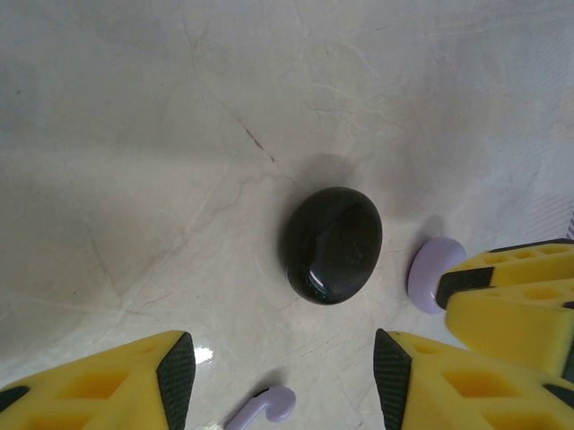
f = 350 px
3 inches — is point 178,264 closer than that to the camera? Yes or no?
No
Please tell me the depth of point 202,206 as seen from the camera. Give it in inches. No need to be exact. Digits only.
5
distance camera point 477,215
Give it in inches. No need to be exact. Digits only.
11
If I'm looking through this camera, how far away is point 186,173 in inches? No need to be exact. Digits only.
4
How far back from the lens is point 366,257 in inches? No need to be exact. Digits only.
6
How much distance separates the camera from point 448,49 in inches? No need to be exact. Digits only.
7
